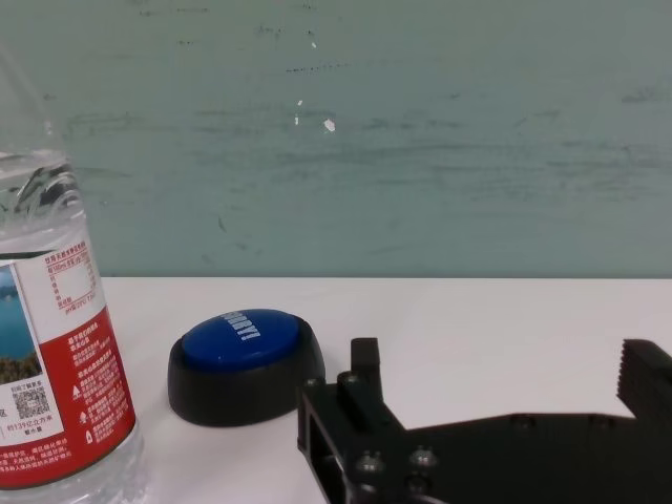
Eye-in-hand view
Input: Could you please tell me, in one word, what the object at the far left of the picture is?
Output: Bottle
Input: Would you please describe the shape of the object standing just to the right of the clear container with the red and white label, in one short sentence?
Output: It is round, with a gently domed top.
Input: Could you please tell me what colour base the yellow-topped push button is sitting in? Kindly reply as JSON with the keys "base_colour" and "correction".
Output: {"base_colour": "black", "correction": "The top of the push button is blue, not yellow."}
Input: What's the camera's distance to the button at pixel (244, 352)? No need to be exact. Reply in plain English.
Output: It's 33cm away.
Input: Let's figure out how wide the button at pixel (244, 352) is. No need to be exact. Reply in plain English.
Output: Looks like 8cm.
